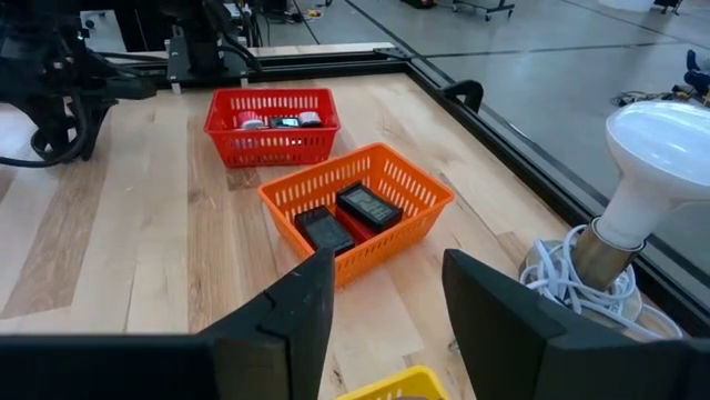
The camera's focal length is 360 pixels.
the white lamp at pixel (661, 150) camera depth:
8.9 inches.
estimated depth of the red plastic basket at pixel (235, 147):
16.5 inches.
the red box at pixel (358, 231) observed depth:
13.9 inches.
